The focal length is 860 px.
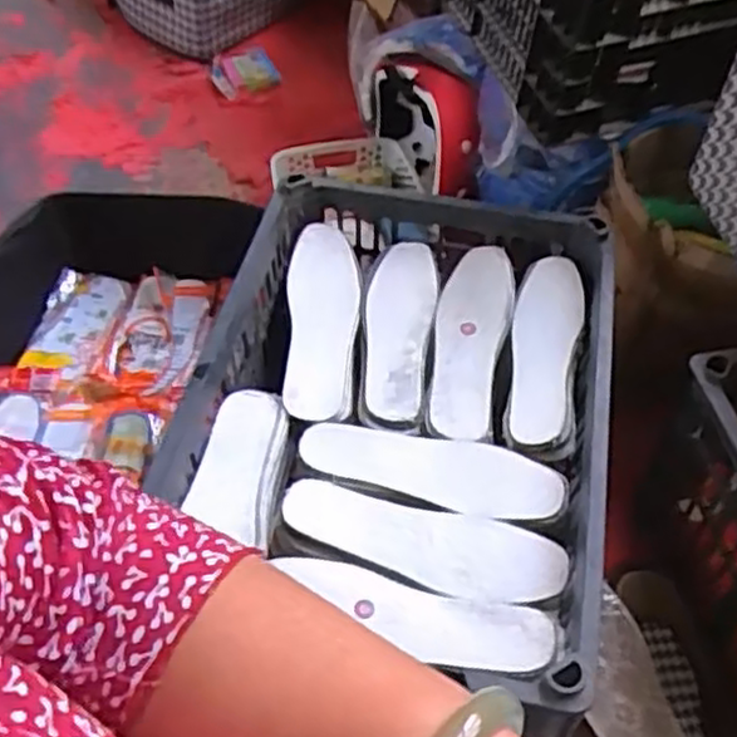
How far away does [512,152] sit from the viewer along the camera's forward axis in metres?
1.040

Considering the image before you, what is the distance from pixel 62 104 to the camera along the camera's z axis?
1529mm

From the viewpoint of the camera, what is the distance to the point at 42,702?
251 millimetres

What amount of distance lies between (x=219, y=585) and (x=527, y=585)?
0.395 m

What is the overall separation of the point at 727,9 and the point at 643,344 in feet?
1.155

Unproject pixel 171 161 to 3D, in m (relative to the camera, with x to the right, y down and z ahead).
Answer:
(-0.313, -0.331, 1.376)

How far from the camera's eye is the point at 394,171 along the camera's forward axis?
1253 mm

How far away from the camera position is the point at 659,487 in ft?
2.881

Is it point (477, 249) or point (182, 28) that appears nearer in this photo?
point (477, 249)

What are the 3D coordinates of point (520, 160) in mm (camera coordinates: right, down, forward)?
(187, -256, 1046)

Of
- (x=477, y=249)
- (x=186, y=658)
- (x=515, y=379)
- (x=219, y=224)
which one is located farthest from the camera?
(x=219, y=224)

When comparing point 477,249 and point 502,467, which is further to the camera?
point 477,249

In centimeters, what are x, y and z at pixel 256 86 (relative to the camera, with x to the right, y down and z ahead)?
(-19.7, -50.1, 152.0)

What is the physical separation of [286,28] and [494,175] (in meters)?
0.738

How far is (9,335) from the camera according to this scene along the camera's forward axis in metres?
1.202

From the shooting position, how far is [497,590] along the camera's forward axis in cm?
66.5

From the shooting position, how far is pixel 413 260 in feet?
2.960

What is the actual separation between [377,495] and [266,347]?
242 millimetres

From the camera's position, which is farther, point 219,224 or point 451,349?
point 219,224

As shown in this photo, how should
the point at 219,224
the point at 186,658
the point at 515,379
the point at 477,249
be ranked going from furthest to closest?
1. the point at 219,224
2. the point at 477,249
3. the point at 515,379
4. the point at 186,658

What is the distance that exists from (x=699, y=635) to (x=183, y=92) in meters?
1.227

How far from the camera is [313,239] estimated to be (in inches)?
35.62

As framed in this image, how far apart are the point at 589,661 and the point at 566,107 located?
0.549m
